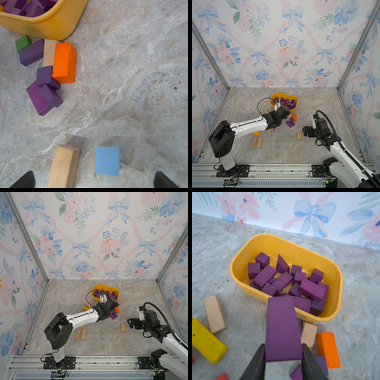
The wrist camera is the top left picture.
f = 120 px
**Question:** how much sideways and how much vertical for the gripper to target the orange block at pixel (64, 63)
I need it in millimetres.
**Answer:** 62 to the left / 57 up

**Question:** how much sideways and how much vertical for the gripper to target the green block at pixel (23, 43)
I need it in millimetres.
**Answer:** 175 to the left / 88 up

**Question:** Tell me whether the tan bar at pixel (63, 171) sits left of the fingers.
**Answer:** yes

